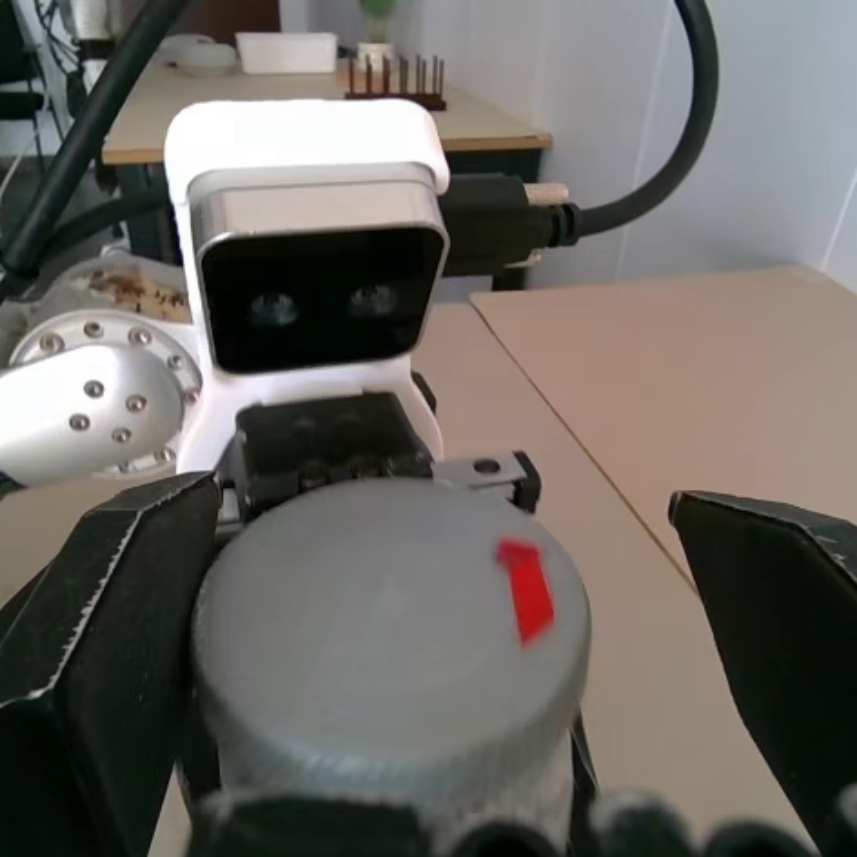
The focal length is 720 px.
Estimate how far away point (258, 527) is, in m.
0.099
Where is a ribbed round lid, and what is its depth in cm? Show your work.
Location: (365, 663)
Edges: (194, 621), (587, 656)
Size in the image = sqrt((587 - 194)^2 + (656 - 621)^2) = 395 px
Physical size ≈ 4.6 cm
Distance from the camera = focal length * physical size / size in the image = 720 * 4.6 / 395 = 8.4 cm
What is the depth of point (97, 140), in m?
0.126
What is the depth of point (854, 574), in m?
0.068
